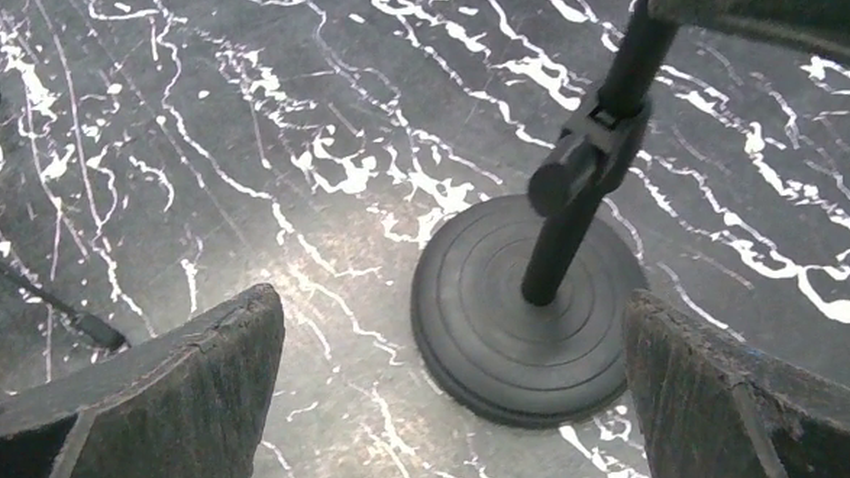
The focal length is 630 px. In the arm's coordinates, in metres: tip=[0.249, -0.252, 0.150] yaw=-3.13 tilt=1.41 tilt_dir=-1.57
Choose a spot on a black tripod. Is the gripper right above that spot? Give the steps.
Black tripod: at (516, 320)
Where the gripper would land: (430, 430)
Gap right in the picture: about 0.035 m
Gap up in the picture: about 0.042 m
Picture right, in the arm's axes = (cos(yaw), sin(yaw)) = (cos(-3.13), sin(-3.13)) = (-1.000, -0.012)
Picture up, in the arm's axes = (-sin(yaw), cos(yaw)) = (0.012, -1.000)
Move = gap right * picture right + gap up * picture up = 0.035 * (-1.000, -0.012) + 0.042 * (0.012, -1.000) = (-0.034, -0.042) m
Target = tip + move = (0.249, -0.252) + (-0.034, -0.042) = (0.215, -0.294) m
Length of the move = sqrt((-0.034)^2 + (-0.042)^2) = 0.054 m
Lined up (within 0.02 m)? 0.054 >= 0.02, so no
